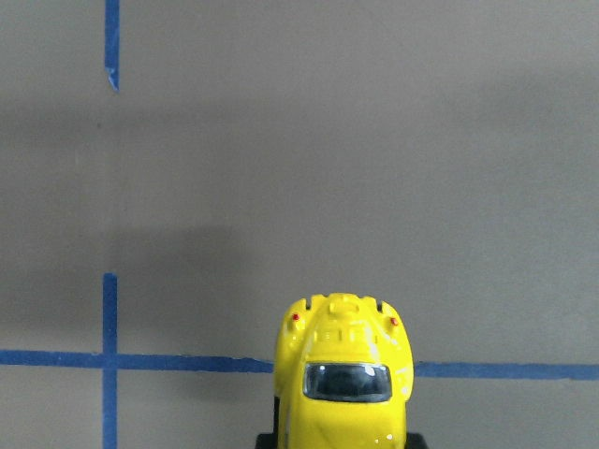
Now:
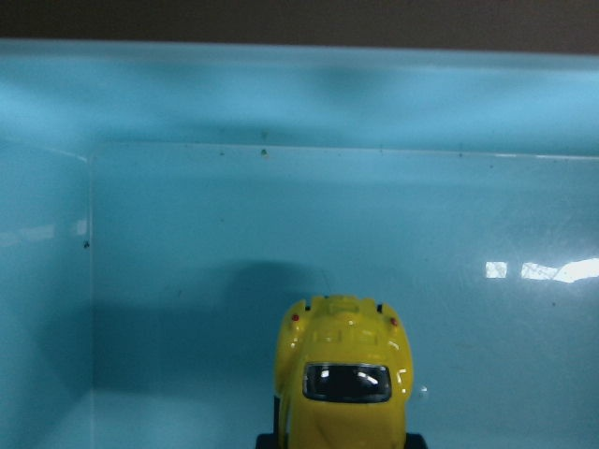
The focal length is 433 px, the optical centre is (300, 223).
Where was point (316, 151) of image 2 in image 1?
out of view
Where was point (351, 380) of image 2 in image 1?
moved
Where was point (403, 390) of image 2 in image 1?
moved
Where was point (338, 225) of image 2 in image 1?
out of view
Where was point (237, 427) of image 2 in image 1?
out of view
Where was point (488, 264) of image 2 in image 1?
out of view
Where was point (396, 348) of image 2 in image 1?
moved
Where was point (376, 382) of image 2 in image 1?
moved
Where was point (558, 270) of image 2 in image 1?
out of view
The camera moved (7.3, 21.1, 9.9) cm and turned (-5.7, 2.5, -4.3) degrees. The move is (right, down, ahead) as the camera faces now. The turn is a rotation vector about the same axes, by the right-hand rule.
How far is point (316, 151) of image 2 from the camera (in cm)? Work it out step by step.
Match in image 1: out of view, so can't triangulate
Depth by eye ≈ 19.1 cm
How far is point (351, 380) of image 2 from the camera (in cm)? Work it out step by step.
Match in image 1: it moved, so can't triangulate
Depth by eye ≈ 12.0 cm
